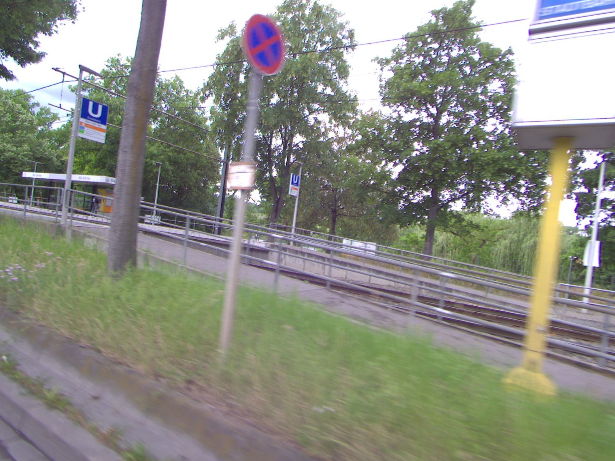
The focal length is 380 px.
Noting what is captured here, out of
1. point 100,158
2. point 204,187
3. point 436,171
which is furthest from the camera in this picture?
point 204,187

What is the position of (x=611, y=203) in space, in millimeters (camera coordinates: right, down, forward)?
(12511, -1042, 16081)

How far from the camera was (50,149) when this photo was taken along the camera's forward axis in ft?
165

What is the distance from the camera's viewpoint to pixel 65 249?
6185 millimetres

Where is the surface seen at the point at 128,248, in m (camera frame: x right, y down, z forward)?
(-2.47, 0.24, 5.17)

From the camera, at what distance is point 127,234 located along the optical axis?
202 inches

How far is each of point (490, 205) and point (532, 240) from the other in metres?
39.1

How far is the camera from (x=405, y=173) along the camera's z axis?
57.9ft

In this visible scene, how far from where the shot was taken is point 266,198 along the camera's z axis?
87.4ft

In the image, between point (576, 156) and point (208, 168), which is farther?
point (208, 168)

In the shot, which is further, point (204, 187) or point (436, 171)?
point (204, 187)

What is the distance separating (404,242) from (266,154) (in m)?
27.3

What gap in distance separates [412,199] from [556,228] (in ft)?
53.6

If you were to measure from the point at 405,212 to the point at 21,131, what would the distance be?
166 feet

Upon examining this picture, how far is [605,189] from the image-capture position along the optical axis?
1530 cm

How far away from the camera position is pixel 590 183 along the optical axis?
697 inches

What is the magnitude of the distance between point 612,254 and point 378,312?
15169 mm

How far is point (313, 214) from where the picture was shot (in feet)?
100

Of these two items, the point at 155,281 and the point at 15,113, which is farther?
the point at 15,113

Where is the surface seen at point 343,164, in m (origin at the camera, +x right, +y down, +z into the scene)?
(2.02, -3.60, 21.66)

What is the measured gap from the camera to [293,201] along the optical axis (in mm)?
22363

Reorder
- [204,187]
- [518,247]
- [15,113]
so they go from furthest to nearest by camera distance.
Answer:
[518,247] → [15,113] → [204,187]

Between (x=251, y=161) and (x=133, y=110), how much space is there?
126 inches
